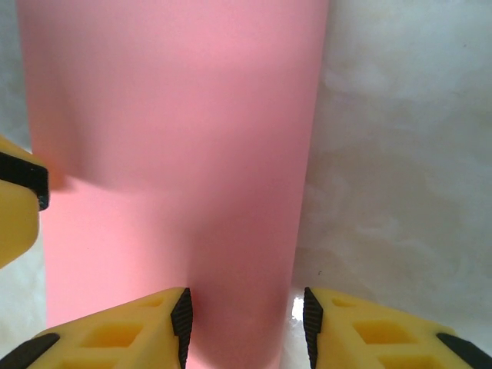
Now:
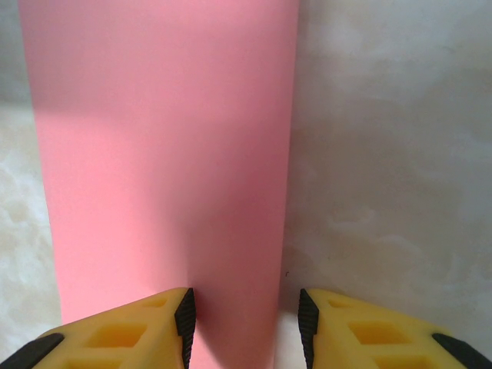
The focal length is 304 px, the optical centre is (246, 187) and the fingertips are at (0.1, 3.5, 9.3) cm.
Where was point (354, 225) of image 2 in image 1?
[377, 231]
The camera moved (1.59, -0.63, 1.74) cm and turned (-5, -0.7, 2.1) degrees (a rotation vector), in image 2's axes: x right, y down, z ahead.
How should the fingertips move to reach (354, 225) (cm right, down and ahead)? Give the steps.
Same point in image 1: (377, 231)
Lens distortion: small
Without the rotation = (377, 231) rotated by (5, 0.7, -2.1) degrees = (381, 199)
Disparity in x = 381 - 354 = 27 px
Pixels from centre = 381 - 246 = 135 px
Depth = (focal length × move right - pixels from centre × move ahead) / disparity = (304 × 1.59 - 135 × 1.74) / 27 = (483.36 - 234.9) / 27 = 248.46 / 27 = 9.2 cm
Right of the camera = (x - centre x) × depth / focal length = (354 - 246) × 9.2 / 304 = 3.3 cm
Down from the camera = (y - centre y) × depth / focal length = (225 - 187) × 9.2 / 304 = 1.1 cm
From the fingertips = (right, down, depth) - fingertips = (3.3, 1.1, 9.2) - (0.1, 3.5, 9.3) = (3.2, -2.4, -0.1) cm
Between the fingers? no
